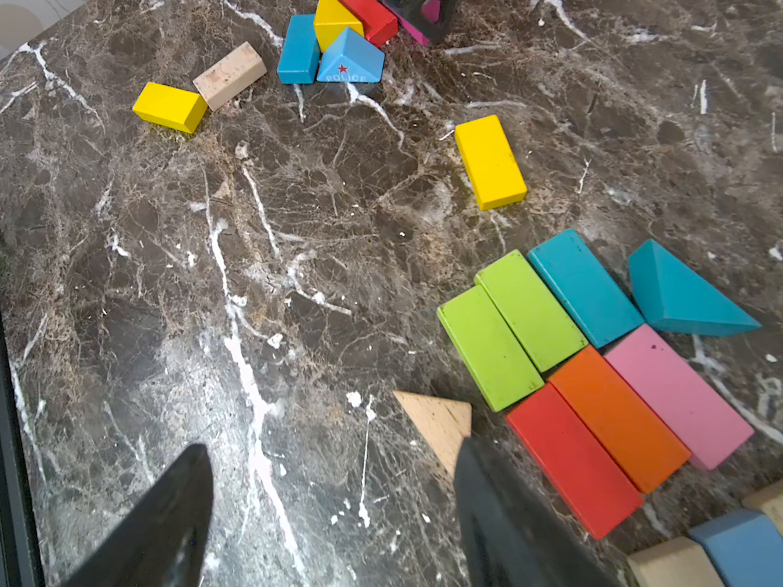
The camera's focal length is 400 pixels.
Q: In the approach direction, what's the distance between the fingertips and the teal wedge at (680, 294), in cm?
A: Roughly 10.6 cm.
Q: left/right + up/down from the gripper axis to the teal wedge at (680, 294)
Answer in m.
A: Right by 0.173 m; down by 0.028 m.
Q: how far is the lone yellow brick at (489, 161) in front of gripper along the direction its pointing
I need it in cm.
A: Roughly 19.7 cm.
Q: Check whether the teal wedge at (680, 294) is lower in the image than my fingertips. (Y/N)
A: N.
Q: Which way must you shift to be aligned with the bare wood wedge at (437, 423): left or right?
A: Right.
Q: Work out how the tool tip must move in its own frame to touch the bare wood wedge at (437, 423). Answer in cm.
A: Right by 5.1 cm; down by 8.4 cm; forward by 8.1 cm.
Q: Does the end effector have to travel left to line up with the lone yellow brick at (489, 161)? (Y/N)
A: N.
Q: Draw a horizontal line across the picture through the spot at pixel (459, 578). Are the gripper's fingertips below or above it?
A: Above.
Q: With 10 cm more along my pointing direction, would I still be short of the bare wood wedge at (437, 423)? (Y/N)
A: N.
